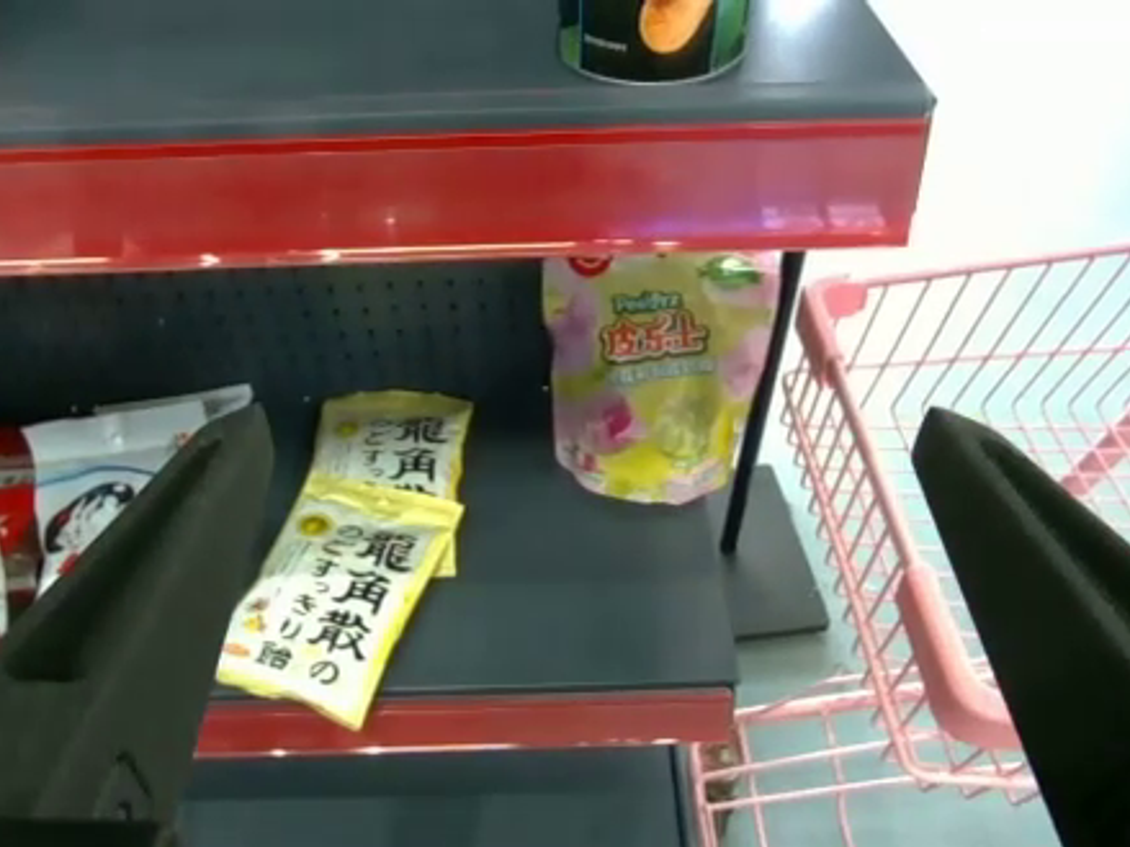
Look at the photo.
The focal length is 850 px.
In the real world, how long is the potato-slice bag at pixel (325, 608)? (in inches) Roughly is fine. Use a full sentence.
The estimated length of the potato-slice bag at pixel (325, 608) is 7 inches.
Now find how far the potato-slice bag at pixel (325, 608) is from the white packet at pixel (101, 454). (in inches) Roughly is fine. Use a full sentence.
The white packet at pixel (101, 454) and the potato-slice bag at pixel (325, 608) sit about 9 inches from each other.
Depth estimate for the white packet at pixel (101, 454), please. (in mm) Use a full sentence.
In this image, the depth of the white packet at pixel (101, 454) is roughly 673 millimeters.
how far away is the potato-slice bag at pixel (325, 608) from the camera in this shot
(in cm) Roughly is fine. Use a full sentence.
The distance from the camera to the potato-slice bag at pixel (325, 608) is 61 centimeters.
